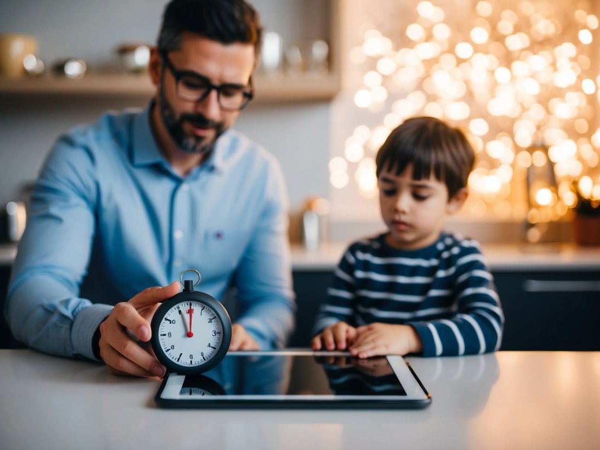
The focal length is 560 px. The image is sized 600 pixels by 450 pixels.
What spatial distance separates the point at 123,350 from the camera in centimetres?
83

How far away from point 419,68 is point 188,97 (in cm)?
175

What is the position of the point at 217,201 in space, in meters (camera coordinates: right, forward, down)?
(-0.25, 1.66, -0.07)

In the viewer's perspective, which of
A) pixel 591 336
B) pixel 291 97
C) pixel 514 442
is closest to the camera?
pixel 514 442

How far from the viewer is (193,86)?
4.71ft

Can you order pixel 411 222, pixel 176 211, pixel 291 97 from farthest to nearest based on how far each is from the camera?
pixel 291 97, pixel 176 211, pixel 411 222

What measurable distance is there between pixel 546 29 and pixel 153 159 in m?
2.28

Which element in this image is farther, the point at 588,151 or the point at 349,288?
the point at 588,151

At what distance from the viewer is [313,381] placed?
0.83 meters

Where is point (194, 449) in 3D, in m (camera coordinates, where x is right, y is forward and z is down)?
(-0.12, 0.61, 0.24)

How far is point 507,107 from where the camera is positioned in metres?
2.88

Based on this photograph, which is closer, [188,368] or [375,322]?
[188,368]

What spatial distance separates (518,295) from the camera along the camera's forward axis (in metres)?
2.19

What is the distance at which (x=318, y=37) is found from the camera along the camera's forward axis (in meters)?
2.77

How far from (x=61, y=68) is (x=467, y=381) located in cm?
234

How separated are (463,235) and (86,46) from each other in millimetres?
2103

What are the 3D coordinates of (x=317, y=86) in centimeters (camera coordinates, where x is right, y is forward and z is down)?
(8, 250, -62)

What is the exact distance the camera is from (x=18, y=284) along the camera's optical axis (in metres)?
1.16

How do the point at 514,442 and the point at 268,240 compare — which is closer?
the point at 514,442

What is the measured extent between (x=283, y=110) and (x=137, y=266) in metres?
1.49

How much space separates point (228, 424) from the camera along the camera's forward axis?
2.20 feet

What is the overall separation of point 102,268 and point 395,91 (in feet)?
6.04

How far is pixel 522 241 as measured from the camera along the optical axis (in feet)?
8.47
